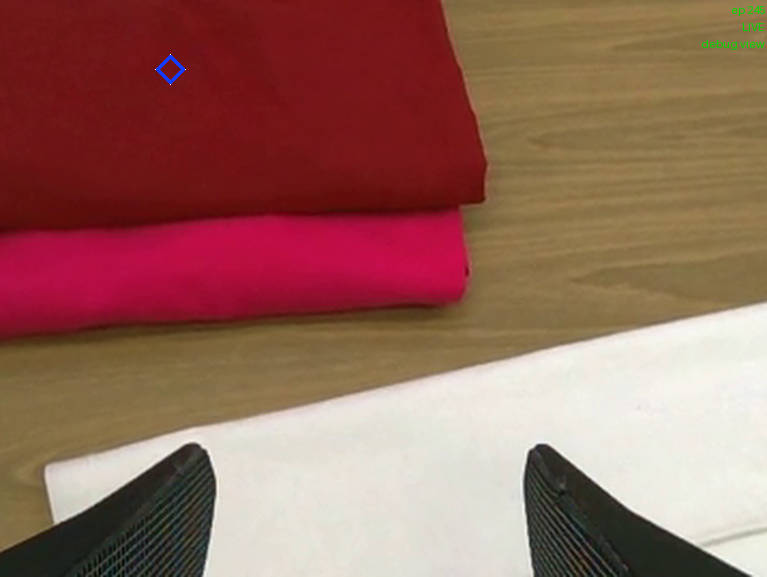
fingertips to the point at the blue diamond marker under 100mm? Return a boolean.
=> False
